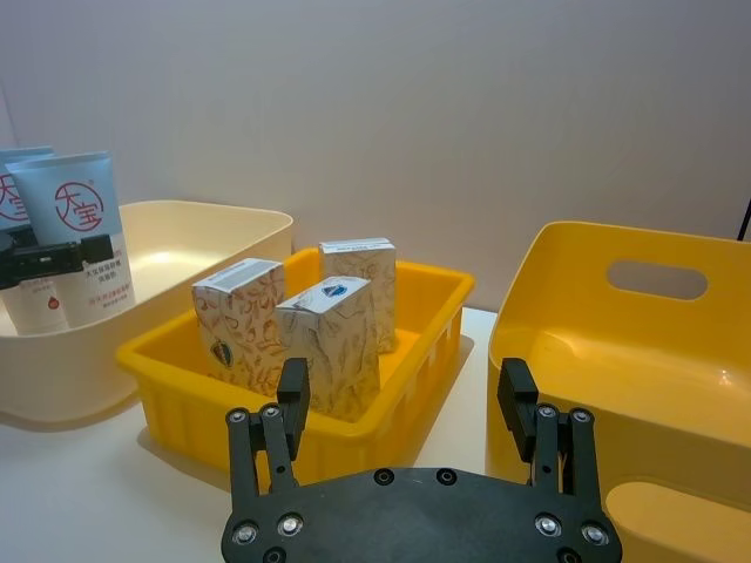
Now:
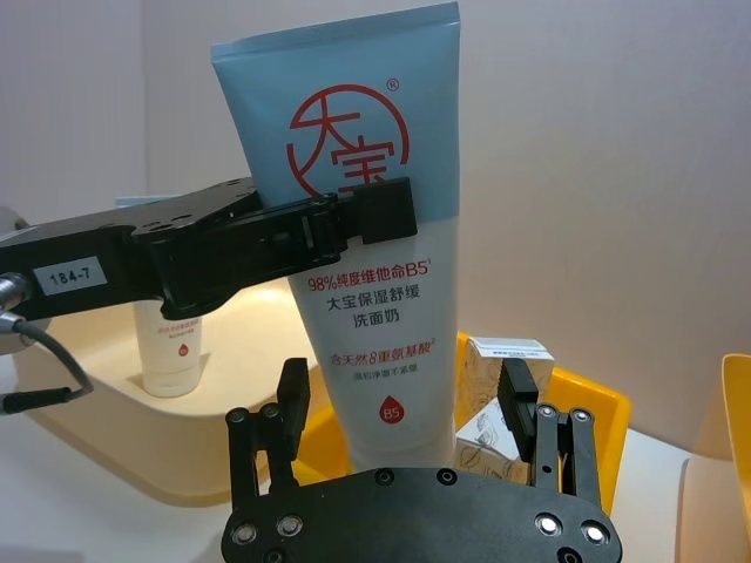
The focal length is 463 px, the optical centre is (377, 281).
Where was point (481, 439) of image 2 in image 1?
[297, 304]
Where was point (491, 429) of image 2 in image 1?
[308, 297]
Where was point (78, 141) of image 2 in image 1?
out of view
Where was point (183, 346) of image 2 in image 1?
[52, 299]
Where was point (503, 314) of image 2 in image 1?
[376, 232]
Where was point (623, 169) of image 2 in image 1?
[447, 73]
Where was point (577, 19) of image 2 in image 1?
out of view
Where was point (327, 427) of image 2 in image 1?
[181, 333]
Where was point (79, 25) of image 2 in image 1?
out of view
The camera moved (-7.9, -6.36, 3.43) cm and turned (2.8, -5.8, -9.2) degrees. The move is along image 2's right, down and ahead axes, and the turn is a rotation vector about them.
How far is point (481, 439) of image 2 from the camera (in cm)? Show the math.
Same point in image 1: (297, 304)
Lens distortion: small
Without the rotation = (297, 304) rotated by (-2.8, 5.8, 9.2) degrees = (340, 317)
Parallax in x = 340 − 481 = -141 px
Pixels from centre = 340 − 377 = -37 px
Depth = (focal length × move right − pixels from centre × move ahead) / parallax = (463 × (-7.9) − (-37) × 3.43) / (-141) = (-3657.7 − (-126.91)) / (-141) = -3530.79 / (-141) = 25.0 cm
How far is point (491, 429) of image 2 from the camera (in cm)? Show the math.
Same point in image 1: (308, 297)
Lens distortion: small
Without the rotation = (308, 297) rotated by (-2.8, 5.8, 9.2) degrees = (352, 312)
Parallax in x = 352 − 491 = -139 px
Pixels from centre = 352 − 377 = -25 px
Depth = (focal length × move right − pixels from centre × move ahead) / parallax = (463 × (-7.9) − (-25) × 3.43) / (-139) = (-3657.7 − (-85.75)) / (-139) = -3571.95 / (-139) = 25.7 cm
